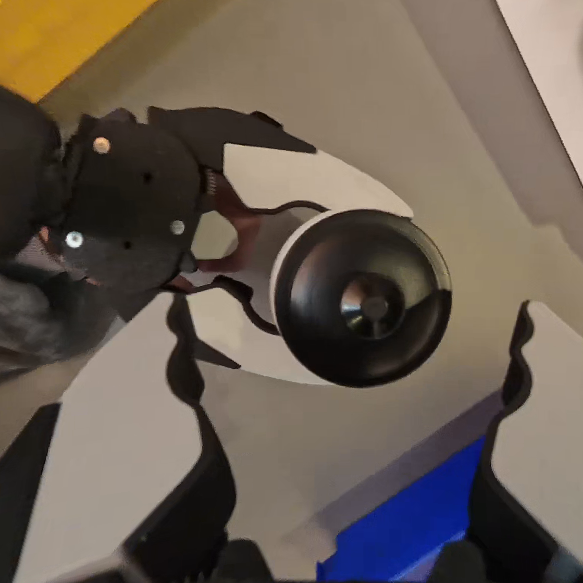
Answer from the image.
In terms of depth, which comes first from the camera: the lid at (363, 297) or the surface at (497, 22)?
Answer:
The lid at (363, 297)
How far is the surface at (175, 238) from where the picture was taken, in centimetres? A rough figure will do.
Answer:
20cm
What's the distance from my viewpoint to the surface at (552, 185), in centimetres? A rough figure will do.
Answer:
34cm
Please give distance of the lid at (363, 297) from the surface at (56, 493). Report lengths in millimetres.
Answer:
96mm
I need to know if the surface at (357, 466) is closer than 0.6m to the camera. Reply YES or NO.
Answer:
YES
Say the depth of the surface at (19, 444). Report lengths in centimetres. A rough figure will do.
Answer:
8cm
